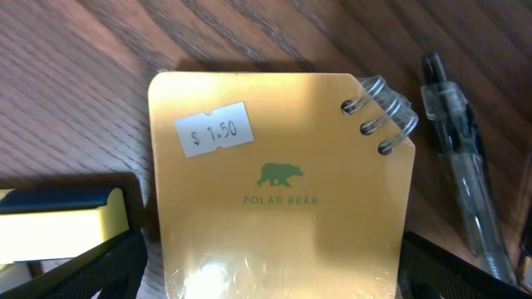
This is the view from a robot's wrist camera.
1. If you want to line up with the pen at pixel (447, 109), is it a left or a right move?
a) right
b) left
a) right
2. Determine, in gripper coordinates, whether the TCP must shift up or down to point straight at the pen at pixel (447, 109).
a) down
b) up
b) up
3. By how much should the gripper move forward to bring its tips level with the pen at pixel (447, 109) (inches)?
0.4 inches
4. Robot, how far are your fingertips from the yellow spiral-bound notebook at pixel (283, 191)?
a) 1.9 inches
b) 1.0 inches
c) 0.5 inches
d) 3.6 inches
b) 1.0 inches
